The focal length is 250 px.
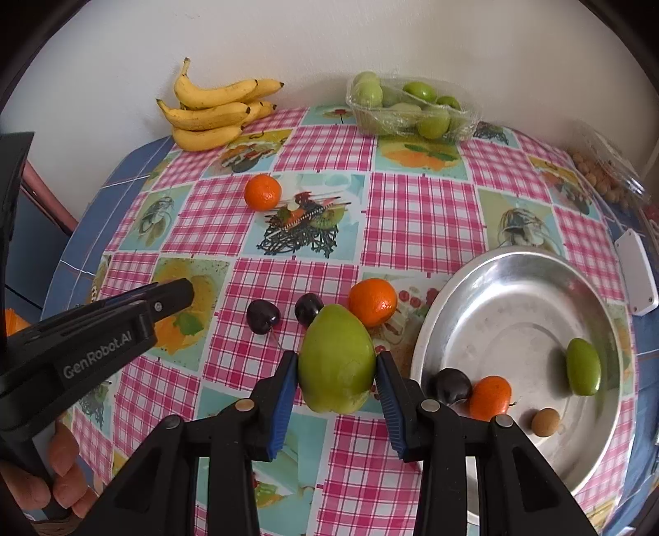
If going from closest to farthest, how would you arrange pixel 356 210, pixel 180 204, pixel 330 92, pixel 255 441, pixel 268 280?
1. pixel 255 441
2. pixel 268 280
3. pixel 356 210
4. pixel 180 204
5. pixel 330 92

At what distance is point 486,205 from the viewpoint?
0.232 metres

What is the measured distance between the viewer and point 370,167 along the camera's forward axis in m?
0.271

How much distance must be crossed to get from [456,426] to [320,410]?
0.215 feet

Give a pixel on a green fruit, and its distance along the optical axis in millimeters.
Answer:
(337, 360), 105 millimeters

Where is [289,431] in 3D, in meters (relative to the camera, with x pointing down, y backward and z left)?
(0.108, -0.171, 0.034)

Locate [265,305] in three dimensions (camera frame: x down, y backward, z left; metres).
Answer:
(0.012, -0.197, 0.055)

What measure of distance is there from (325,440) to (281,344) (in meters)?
0.085

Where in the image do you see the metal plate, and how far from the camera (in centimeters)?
(515, 289), 18.8 centimeters

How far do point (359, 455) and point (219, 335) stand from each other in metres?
0.156

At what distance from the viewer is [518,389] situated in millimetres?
158

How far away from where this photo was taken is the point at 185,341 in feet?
0.694

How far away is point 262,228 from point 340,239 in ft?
0.281

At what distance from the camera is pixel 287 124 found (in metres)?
0.347

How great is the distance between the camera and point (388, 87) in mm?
255

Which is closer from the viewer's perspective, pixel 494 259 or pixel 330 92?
pixel 494 259

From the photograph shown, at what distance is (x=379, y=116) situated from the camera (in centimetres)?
25.6

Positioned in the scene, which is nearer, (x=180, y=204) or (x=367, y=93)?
(x=367, y=93)

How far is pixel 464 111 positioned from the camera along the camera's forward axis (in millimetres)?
241
